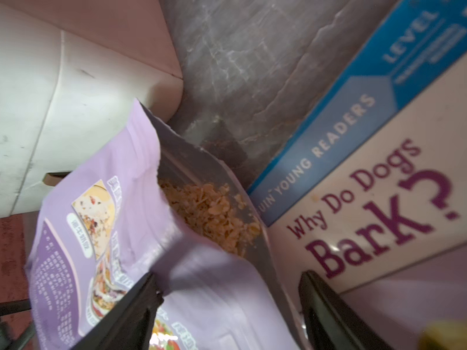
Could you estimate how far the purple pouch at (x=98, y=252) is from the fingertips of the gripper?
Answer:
It measures 9.5 cm.
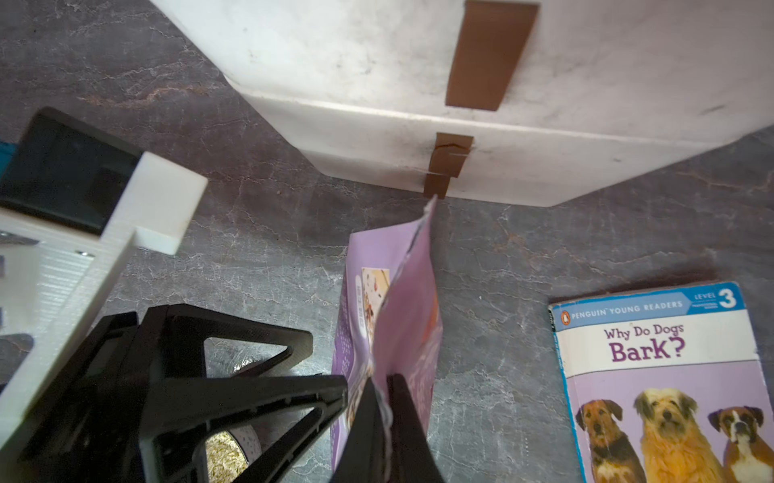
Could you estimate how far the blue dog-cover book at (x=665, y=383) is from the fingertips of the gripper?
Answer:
It measures 30.3 cm.
